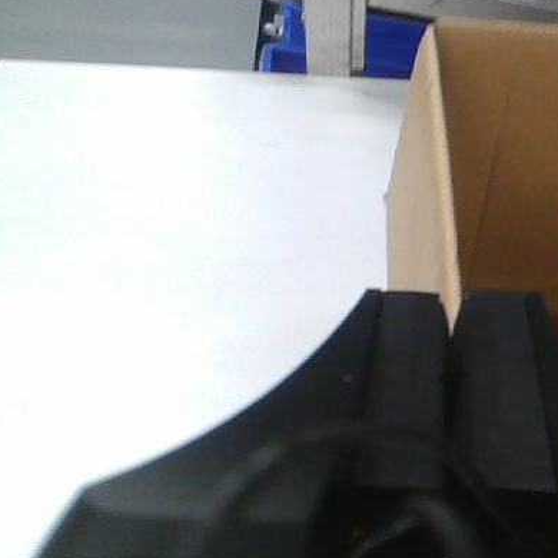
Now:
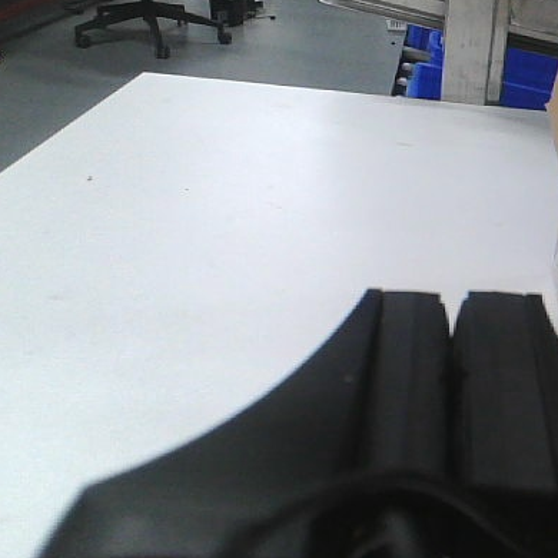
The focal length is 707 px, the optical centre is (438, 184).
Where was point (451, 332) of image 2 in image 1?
on the gripper
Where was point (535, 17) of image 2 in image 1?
out of view
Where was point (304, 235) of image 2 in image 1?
[187, 282]
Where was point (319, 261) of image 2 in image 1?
[204, 313]
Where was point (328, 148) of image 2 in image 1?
[200, 158]
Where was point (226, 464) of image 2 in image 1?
on the gripper
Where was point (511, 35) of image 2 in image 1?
[370, 10]
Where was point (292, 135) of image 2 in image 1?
[163, 143]
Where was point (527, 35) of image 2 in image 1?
[386, 9]
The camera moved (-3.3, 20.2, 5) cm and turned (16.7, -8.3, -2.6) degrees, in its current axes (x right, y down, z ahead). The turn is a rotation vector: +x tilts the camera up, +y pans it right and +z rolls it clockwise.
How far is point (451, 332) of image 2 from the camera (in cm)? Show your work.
In image 1: it moves with the camera, so can't triangulate
Depth ≈ 10.2 cm
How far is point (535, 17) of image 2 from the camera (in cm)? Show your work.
In image 1: out of view, so can't triangulate
Depth ≈ 76.4 cm
